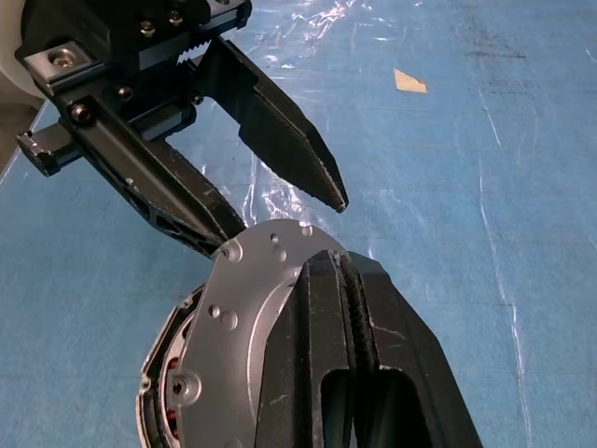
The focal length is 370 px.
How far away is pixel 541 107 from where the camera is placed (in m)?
0.288

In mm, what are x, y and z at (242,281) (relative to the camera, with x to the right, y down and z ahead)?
(-13, 14, 97)

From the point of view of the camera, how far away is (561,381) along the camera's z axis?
17.6 centimetres

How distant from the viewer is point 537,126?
27.4 centimetres

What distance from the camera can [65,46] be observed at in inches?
4.02

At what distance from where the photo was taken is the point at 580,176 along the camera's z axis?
0.810 ft

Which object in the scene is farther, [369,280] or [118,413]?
[118,413]

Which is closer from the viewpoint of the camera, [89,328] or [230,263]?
[230,263]

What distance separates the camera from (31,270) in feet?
0.645

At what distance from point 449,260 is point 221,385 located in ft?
0.537

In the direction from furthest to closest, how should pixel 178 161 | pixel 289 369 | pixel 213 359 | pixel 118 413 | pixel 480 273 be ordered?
pixel 480 273
pixel 118 413
pixel 178 161
pixel 213 359
pixel 289 369

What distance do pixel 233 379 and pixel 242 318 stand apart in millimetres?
15

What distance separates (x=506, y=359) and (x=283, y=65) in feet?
0.850

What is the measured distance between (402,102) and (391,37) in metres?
0.093

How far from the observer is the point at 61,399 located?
6.47 inches

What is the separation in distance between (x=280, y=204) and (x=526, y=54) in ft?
0.920

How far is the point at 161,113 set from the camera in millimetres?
133

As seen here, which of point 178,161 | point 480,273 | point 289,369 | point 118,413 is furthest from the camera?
point 480,273

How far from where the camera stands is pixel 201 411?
0.078m

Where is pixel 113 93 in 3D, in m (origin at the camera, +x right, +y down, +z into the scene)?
(-0.054, -0.040, 0.111)

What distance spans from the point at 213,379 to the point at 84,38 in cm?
9.7

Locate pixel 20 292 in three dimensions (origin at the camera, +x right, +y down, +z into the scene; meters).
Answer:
(-0.141, 0.034, 0.190)

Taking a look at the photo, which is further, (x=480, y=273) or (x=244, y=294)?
(x=480, y=273)
